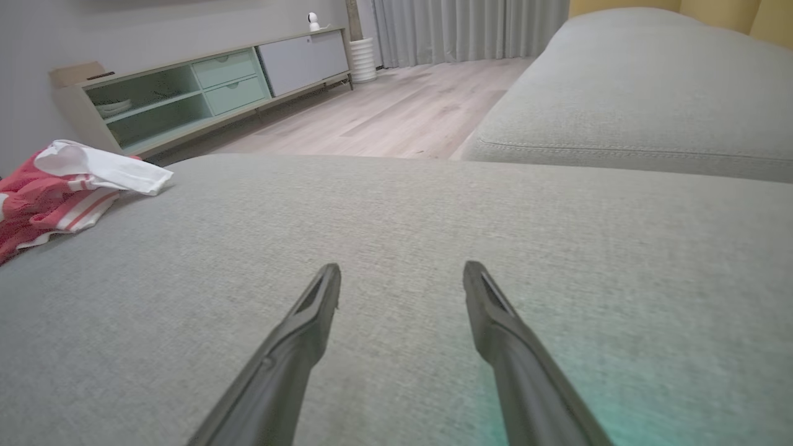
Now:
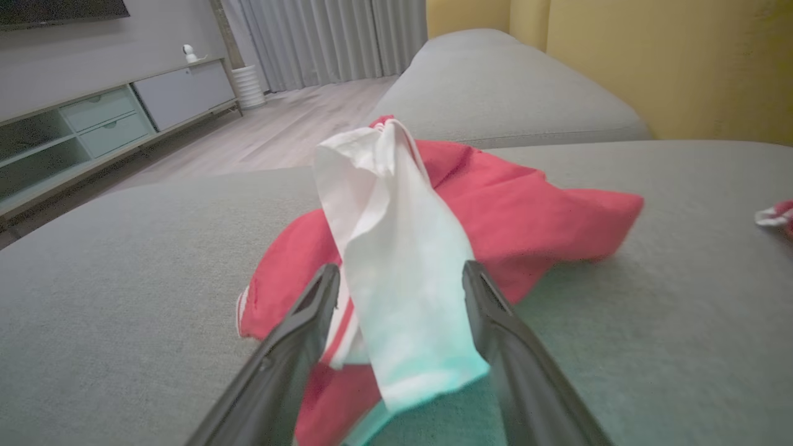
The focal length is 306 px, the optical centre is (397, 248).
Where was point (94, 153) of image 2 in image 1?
[215, 110]
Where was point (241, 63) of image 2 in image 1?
[360, 35]
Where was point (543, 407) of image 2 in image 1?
on the gripper
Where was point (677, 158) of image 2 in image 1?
out of view
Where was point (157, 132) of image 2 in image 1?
[273, 97]
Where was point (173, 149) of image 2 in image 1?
[284, 115]
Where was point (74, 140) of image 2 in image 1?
[200, 96]
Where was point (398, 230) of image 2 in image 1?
out of view
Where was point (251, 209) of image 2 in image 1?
[336, 231]
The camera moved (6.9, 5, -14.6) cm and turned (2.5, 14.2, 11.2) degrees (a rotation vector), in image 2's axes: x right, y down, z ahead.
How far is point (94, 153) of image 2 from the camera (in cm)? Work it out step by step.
Match in image 1: (215, 110)
Lens distortion: too large to triangulate
Depth ≈ 162.7 cm
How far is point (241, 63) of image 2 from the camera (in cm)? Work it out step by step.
Match in image 1: (360, 35)
Lens distortion: small
Corrected for the turn = (360, 35) rotated by (-2.5, -14.2, -11.2) degrees = (239, 57)
Parallax in y = 57 - 63 = -6 px, too small to triangulate
Depth ≈ 288.4 cm
